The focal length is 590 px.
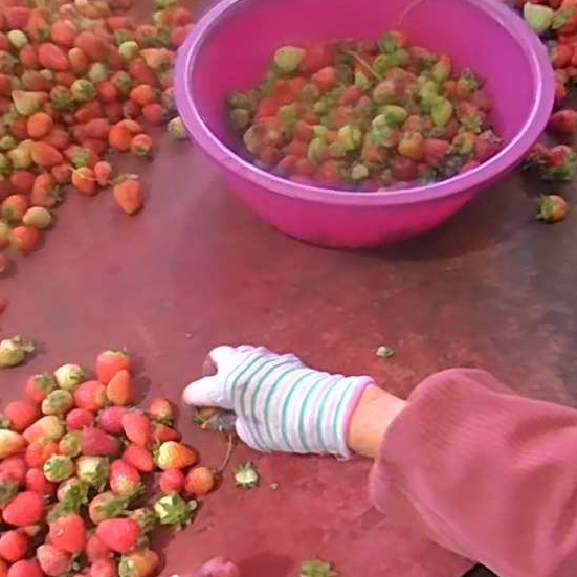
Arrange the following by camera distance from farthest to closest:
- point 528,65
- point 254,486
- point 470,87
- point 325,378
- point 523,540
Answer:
1. point 470,87
2. point 528,65
3. point 254,486
4. point 325,378
5. point 523,540

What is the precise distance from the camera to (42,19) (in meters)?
0.649

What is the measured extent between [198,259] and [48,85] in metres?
0.260

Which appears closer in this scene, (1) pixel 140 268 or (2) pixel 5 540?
(2) pixel 5 540

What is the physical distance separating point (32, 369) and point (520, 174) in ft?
1.707

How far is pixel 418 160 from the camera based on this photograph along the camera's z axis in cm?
58.2

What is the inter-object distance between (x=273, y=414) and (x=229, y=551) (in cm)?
11.9

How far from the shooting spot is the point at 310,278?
1.869ft

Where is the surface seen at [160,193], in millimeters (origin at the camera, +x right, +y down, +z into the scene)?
(-137, -102, 629)

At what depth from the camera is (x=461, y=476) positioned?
0.330 metres

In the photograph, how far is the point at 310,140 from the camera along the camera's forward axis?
60.2 cm

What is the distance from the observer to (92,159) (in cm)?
62.6

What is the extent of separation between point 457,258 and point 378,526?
267 mm

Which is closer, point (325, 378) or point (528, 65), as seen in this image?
point (325, 378)

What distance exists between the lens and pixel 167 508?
0.426 metres

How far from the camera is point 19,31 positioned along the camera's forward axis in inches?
24.72

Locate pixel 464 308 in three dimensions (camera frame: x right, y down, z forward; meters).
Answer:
(0.162, 0.019, 0.546)

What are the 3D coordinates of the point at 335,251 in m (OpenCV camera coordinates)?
(0.047, -0.036, 0.586)

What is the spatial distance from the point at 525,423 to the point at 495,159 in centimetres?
22.3

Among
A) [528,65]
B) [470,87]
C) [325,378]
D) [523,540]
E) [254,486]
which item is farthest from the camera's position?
[470,87]

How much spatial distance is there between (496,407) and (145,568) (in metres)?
0.265

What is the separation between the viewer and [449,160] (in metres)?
0.583

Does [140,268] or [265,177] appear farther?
[140,268]
